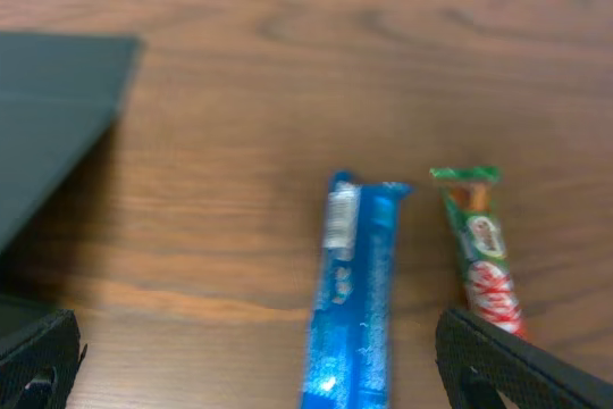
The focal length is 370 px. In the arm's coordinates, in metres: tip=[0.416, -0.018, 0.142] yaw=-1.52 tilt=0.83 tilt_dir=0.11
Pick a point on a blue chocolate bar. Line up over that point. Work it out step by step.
Blue chocolate bar: pixel (347, 356)
Going straight down, the gripper lands at: (268, 350)
Offset right in the picture ≈ 0.047 m
Offset up in the picture ≈ -0.003 m
Picture right, in the arm's axes = (cos(yaw), sin(yaw)) = (cos(-1.52), sin(-1.52)) = (0.051, -0.999)
Picture up, in the arm's axes = (-sin(yaw), cos(yaw)) = (0.999, 0.051)
Move = offset right × picture right + offset up × picture up = 0.047 × (0.051, -0.999) + (-0.003) × (0.999, 0.051) = (-0.001, -0.047) m
New position = tip + move = (0.416, -0.018) + (-0.001, -0.047) = (0.415, -0.065) m
Distance to move = √((-0.001)² + (-0.047)²) = 0.047 m
Already lined up (within 0.02 m)? 0.047 ≥ 0.02, so no
